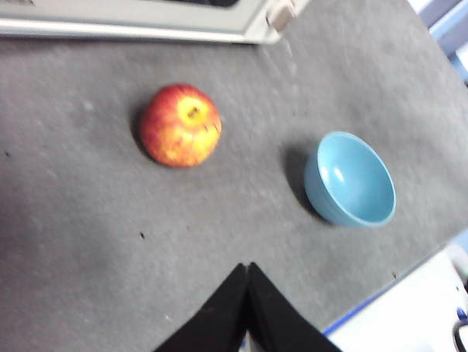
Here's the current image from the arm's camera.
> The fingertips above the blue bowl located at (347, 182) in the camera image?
no
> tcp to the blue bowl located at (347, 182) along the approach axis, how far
about 13.6in
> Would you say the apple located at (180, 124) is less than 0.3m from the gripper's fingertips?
yes
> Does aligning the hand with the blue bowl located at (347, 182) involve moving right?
yes
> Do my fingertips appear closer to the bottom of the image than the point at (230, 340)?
no
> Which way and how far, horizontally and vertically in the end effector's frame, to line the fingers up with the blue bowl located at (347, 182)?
right 5.3in, down 3.6in
